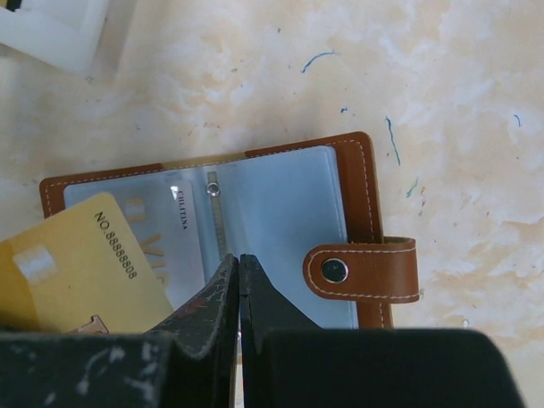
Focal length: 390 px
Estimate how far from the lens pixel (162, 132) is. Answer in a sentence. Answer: The camera is 18.4 cm from pixel (162, 132).
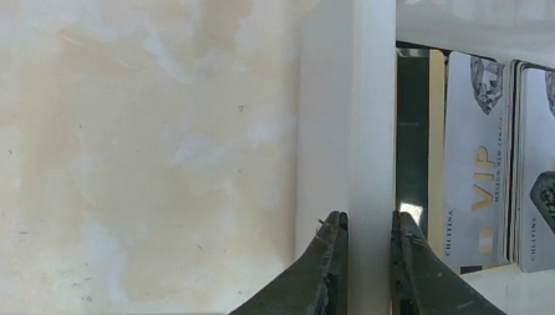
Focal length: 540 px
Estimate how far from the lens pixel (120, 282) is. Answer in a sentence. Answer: The camera is 18.8 cm from pixel (120, 282).
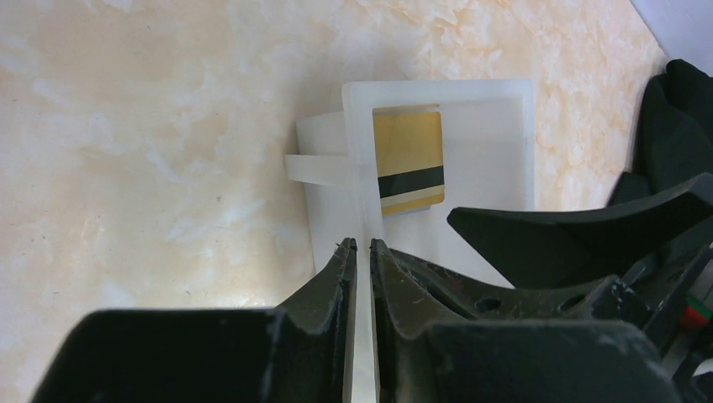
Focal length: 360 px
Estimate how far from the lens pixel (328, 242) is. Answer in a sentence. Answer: The camera is 20.9 cm from pixel (328, 242).
